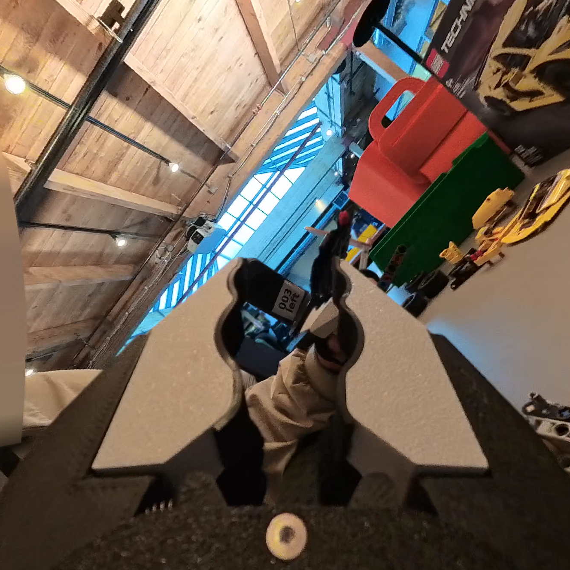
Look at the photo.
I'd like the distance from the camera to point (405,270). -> roughly 0.636 m
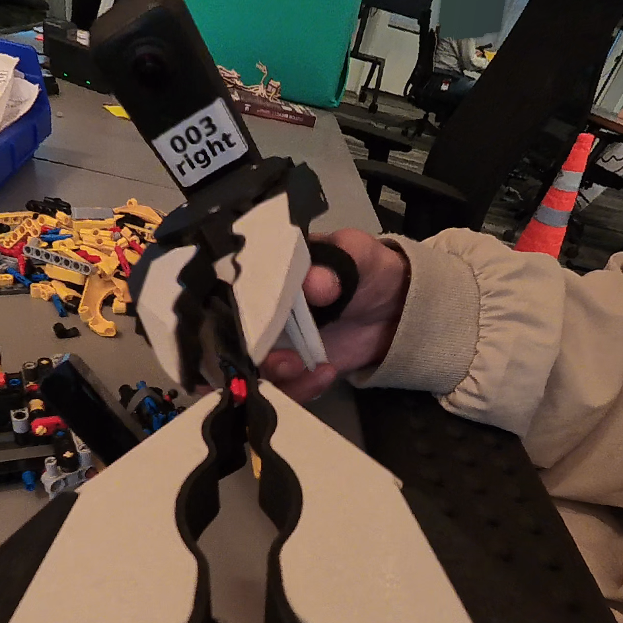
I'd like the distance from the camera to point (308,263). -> roughly 0.207 m
